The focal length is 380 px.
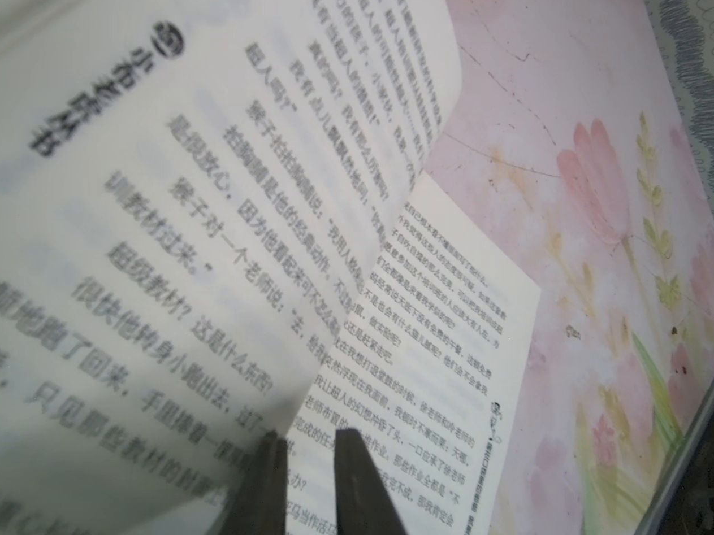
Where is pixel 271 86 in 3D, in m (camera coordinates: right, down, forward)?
(-0.018, -0.035, 0.075)

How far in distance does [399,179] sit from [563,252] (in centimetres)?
19.1

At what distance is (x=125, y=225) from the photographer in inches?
2.42

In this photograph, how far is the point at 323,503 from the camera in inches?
5.72

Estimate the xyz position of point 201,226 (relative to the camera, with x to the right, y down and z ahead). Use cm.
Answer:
(-3.1, -0.8, 7.2)

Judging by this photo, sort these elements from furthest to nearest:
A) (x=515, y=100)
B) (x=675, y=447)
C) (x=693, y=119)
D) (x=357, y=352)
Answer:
(x=693, y=119)
(x=675, y=447)
(x=515, y=100)
(x=357, y=352)

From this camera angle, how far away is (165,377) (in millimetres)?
79

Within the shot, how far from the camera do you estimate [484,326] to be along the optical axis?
213mm

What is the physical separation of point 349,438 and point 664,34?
620 millimetres

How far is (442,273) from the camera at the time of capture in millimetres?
197

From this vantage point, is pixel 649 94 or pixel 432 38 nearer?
pixel 432 38

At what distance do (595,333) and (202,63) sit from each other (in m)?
0.298

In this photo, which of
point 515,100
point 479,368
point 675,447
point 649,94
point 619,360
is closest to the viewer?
point 479,368

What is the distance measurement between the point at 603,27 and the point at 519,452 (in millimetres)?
352

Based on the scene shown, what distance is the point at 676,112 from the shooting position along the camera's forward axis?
445 mm

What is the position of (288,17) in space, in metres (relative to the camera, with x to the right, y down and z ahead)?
(-0.014, -0.049, 0.074)

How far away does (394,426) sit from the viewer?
6.56 inches

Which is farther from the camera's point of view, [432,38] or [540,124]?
[540,124]

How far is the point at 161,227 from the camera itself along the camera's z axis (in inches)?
2.60

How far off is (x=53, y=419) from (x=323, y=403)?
0.303ft

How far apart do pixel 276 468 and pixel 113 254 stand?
5.3cm

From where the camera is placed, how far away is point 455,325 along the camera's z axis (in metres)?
0.198

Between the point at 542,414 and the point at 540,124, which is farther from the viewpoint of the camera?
the point at 540,124
